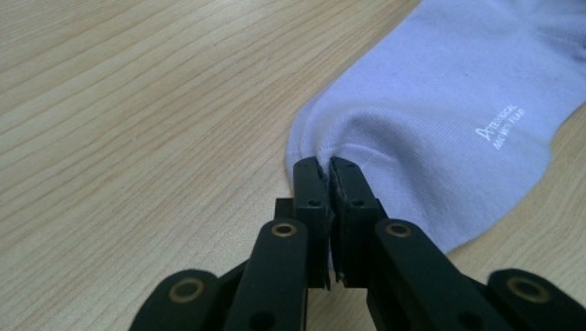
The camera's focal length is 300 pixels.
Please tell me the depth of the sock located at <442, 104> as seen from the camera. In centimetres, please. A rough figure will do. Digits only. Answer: 12
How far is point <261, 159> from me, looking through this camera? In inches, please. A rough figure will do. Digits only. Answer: 5
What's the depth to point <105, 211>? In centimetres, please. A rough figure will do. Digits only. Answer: 11
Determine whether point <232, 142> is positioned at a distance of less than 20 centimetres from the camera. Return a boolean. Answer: true
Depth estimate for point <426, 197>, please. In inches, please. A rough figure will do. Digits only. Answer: 4
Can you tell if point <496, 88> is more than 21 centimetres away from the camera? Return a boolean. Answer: false
